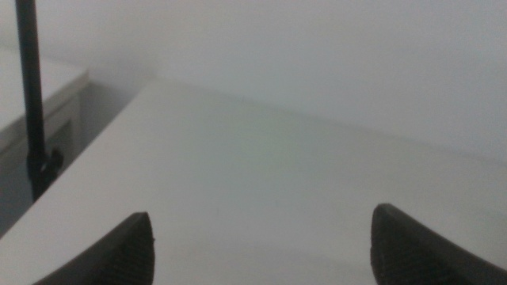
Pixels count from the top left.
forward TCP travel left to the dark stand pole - 11.3 in
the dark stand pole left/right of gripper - left
